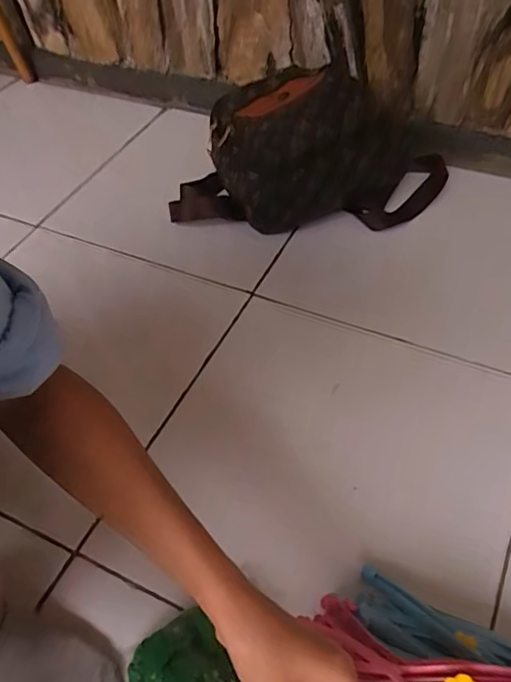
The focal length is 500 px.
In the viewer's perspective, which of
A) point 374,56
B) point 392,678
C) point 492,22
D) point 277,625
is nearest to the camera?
point 277,625

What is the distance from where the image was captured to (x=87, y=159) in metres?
1.214

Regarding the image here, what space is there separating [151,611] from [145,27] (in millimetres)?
946

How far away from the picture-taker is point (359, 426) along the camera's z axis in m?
0.589

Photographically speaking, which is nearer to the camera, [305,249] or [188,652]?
[188,652]

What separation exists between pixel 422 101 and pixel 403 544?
0.682m

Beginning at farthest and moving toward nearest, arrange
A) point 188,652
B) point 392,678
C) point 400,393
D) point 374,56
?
point 374,56 → point 400,393 → point 188,652 → point 392,678

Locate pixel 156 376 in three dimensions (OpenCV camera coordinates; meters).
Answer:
(-0.174, 0.070, 0.905)

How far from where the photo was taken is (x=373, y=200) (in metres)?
0.784

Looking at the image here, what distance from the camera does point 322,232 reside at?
2.520ft

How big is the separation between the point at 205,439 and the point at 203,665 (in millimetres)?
237

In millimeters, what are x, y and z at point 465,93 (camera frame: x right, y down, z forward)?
(323, -371, 777)

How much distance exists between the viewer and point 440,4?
0.747m

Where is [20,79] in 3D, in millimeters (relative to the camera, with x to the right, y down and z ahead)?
(-487, -538, 1134)

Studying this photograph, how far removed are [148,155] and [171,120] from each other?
13.0 cm

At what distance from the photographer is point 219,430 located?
59.1cm

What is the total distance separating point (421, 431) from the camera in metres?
0.571

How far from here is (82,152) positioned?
1.208 metres

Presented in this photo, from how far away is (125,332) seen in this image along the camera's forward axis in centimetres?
92.9

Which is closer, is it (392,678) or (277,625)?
(277,625)

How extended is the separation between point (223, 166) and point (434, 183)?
337 mm

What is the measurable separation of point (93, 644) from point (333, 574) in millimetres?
226

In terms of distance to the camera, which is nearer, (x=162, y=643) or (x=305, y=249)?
(x=162, y=643)
